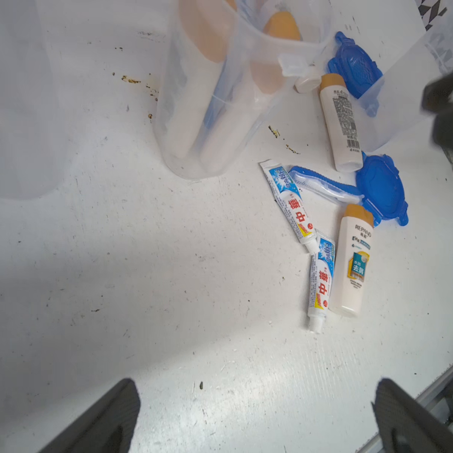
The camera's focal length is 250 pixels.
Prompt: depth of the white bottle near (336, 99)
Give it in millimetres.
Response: 327 millimetres

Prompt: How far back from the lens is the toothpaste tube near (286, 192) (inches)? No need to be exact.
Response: 11 inches

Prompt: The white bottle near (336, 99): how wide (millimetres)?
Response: 35 millimetres

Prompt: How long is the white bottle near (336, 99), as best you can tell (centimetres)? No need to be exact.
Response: 13 centimetres

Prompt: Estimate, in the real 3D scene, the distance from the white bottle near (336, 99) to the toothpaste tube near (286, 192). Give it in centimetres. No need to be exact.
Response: 15 centimetres

